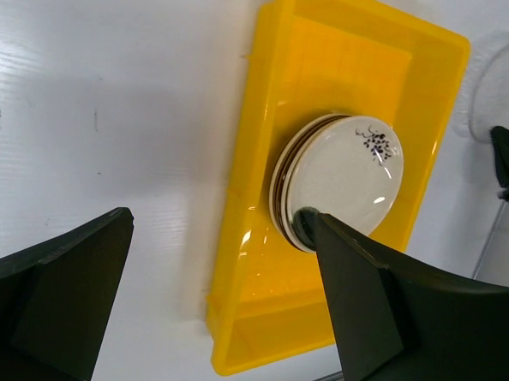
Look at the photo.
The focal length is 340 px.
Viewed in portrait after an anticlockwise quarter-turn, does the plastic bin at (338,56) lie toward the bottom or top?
top
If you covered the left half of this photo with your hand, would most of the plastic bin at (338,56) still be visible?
yes
